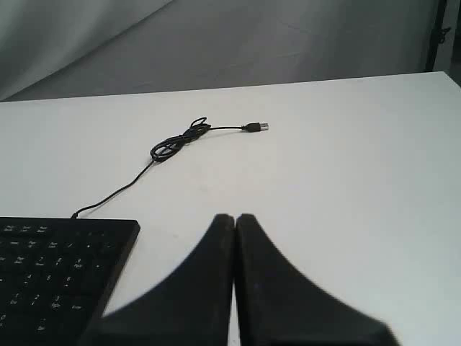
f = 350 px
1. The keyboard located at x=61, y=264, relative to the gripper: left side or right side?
left
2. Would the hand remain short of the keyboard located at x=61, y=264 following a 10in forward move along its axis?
no
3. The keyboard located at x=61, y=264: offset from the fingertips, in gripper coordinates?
6.0in to the left / 5.2in down / 6.8in forward
